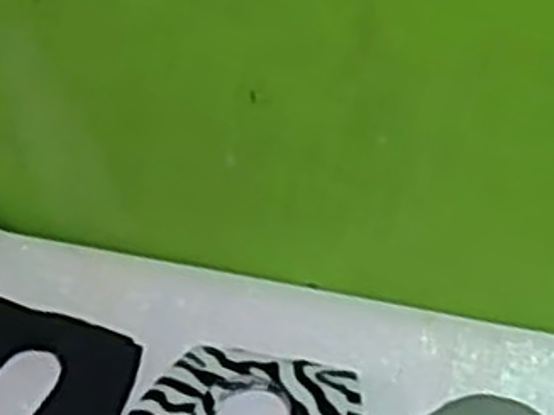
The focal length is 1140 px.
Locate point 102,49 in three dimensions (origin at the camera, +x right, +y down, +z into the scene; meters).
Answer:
(-0.116, -0.105, 0.770)

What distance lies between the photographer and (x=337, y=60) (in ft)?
2.37

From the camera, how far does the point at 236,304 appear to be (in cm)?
84.4

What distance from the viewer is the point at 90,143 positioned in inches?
32.70

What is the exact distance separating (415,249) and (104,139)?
0.777 ft

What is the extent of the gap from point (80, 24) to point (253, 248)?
211mm

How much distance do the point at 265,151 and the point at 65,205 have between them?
186 mm

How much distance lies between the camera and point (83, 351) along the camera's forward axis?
818 millimetres

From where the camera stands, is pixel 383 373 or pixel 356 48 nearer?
pixel 356 48

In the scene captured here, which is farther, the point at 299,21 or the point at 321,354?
the point at 321,354

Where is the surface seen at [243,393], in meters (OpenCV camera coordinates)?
(-0.023, 0.128, 0.778)

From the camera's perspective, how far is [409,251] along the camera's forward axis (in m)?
0.81

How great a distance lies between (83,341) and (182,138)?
6.48 inches

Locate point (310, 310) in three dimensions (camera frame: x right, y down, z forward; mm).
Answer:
(25, 77, 842)

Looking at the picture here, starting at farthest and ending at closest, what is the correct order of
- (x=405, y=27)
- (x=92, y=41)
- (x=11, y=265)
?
(x=11, y=265), (x=92, y=41), (x=405, y=27)

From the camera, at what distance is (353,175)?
780 mm

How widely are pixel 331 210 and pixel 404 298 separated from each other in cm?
9.1

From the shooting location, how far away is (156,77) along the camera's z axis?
2.526ft

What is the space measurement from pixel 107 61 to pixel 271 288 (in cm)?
21.2

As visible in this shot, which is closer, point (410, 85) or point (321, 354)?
point (410, 85)

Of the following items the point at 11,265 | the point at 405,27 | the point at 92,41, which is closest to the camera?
the point at 405,27

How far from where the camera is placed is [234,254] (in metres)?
0.87

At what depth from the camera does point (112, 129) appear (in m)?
0.81
